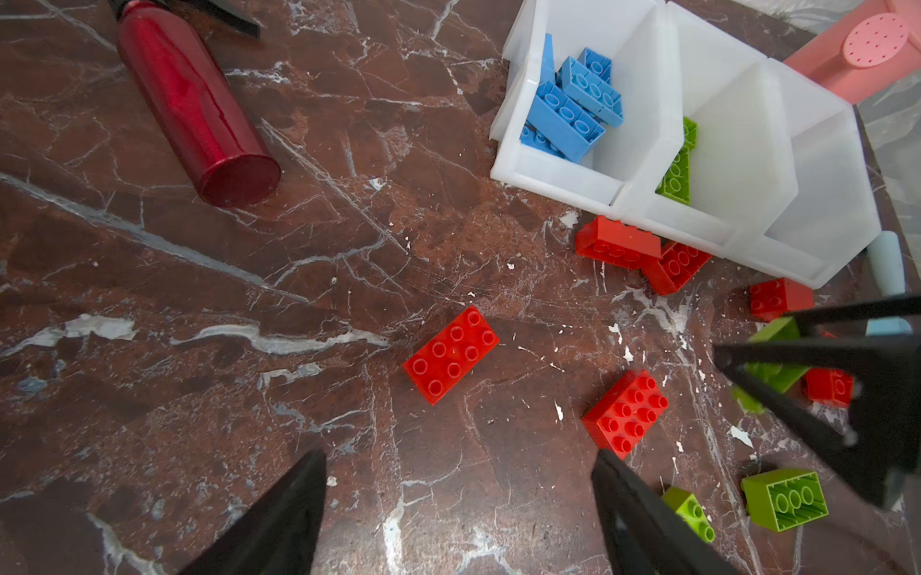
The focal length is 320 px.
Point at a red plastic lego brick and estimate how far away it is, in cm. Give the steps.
Pixel: (455, 350)
Endpoints: (416, 385), (487, 323)
Apparent size = sqrt((487 - 416)^2 + (385 - 323)^2) = 94 px
Real size: about 6.3 cm
Depth = focal length * real size / apparent size = 320 * 6.3 / 94 = 21.4 cm
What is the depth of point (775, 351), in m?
0.161
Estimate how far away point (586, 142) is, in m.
0.248
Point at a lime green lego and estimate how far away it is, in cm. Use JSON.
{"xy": [775, 374], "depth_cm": 19.1}
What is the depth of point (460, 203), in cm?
26.9
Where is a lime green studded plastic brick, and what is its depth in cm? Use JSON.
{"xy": [785, 496], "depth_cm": 26.7}
